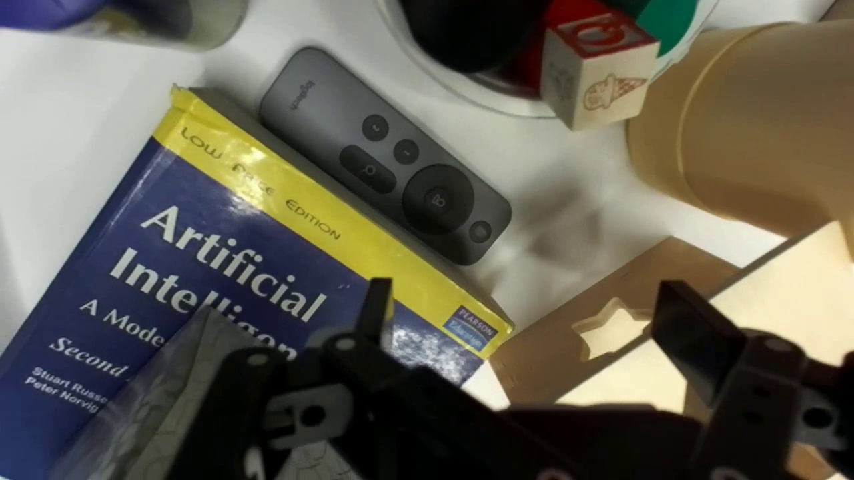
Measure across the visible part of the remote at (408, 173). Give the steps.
Physical span: about 14.0 cm
Endpoints: (278, 76), (496, 240)
Span in pixels = sqrt((496 - 278)^2 + (240 - 76)^2) = 273 px
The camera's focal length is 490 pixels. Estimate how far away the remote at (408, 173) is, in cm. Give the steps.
Distance from the camera = focal length * physical span / span in pixels = 490 * 14.0 / 273 = 25.1 cm
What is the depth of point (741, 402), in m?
0.089
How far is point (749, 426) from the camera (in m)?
0.082
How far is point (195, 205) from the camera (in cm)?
20.5
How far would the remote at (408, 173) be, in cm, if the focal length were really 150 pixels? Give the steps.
Distance from the camera = focal length * physical span / span in pixels = 150 * 14.0 / 273 = 7.7 cm
